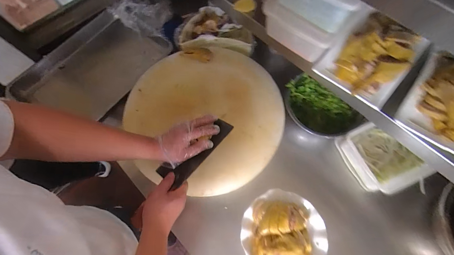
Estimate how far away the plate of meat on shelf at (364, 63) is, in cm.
46.0
